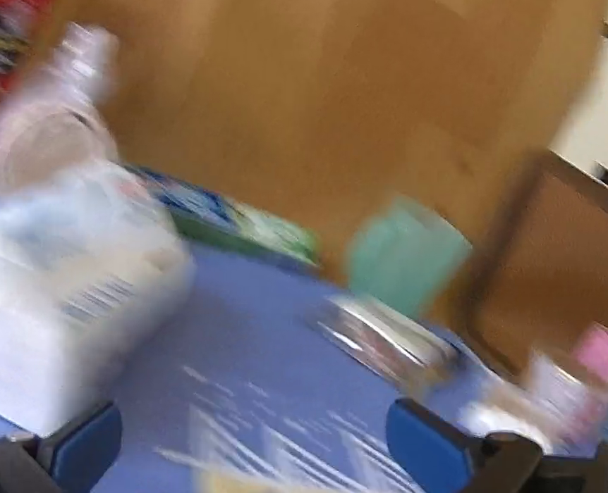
1. Is it the spot at pixel <338, 244> or the spot at pixel <393, 316> that's closer to the camera?
That's the spot at pixel <393, 316>.
2. Where along the depth axis is the spot at pixel <501, 462>, counting from the camera? Answer in m.
Roughly 0.087m.
3. How far does the spot at pixel <494, 59> sit from the spot at pixel <501, 462>? Answer in m.
About 0.531m.
4. Give me the depth of the spot at pixel <224, 103>. Answer in m.
The spot at pixel <224, 103> sits about 0.507m away.
5. From the camera, how far is the spot at pixel <435, 249>? Answer in m.
0.479m, roughly.
6. Could you estimate how far the spot at pixel <357, 53> is from the camera? Answer in m.
Close to 0.507m.
7. Depth estimate for the spot at pixel <494, 59>, please. Answer in m.
Its depth is about 0.525m.
